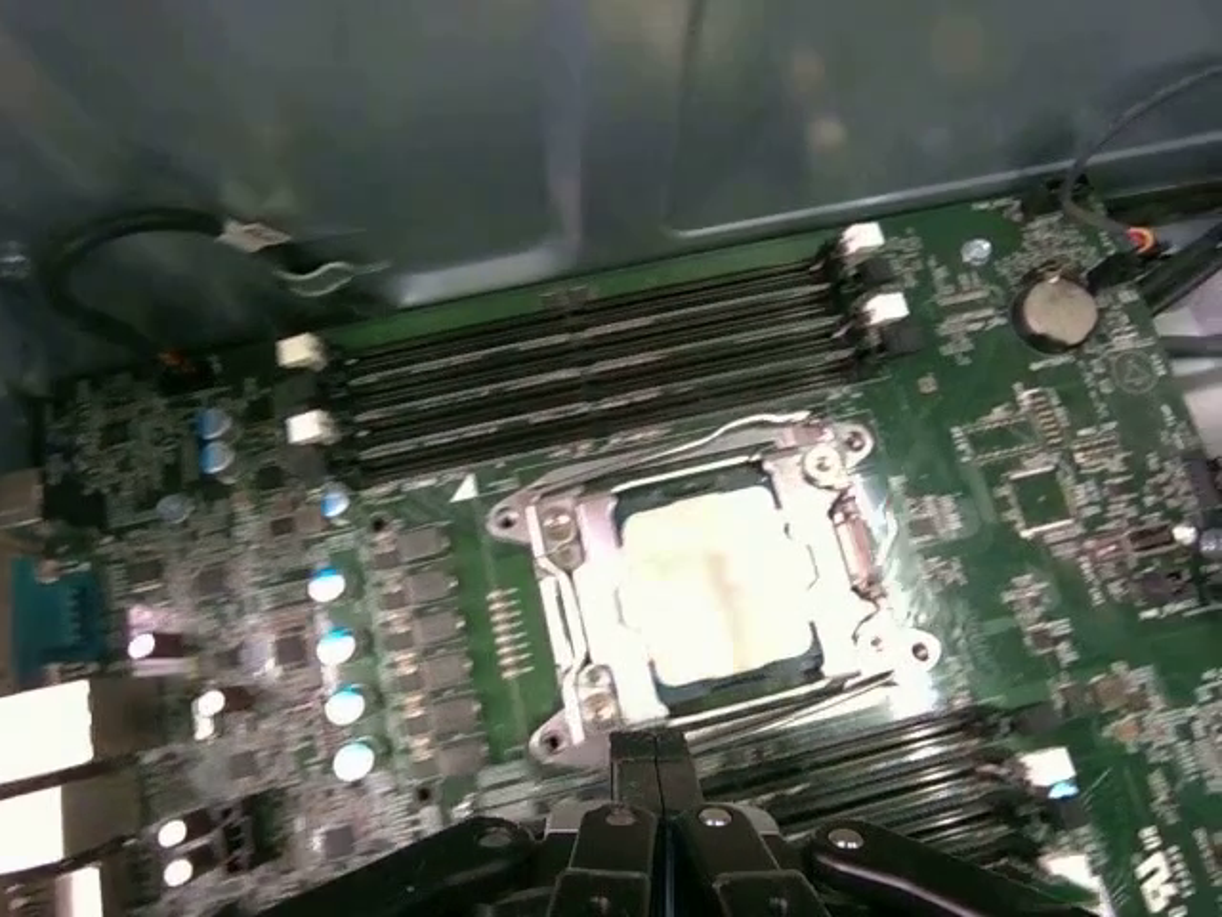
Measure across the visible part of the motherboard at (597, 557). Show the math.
True size ≈ 29.6 cm
Opposite edges: (42, 557), (1200, 557)
Apparent size = 1200 − 42 = 1158 px
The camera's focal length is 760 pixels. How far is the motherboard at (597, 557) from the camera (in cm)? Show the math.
Depth = focal length × true size ÷ apparent size = 760 × 29.6 ÷ 1158 = 19.4 cm
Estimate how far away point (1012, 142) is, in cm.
19.9
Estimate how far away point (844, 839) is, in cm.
10.4
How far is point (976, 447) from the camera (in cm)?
20.3
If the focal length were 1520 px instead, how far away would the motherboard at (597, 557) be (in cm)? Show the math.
Depth = focal length × true size ÷ apparent size = 1520 × 29.6 ÷ 1158 = 38.9 cm
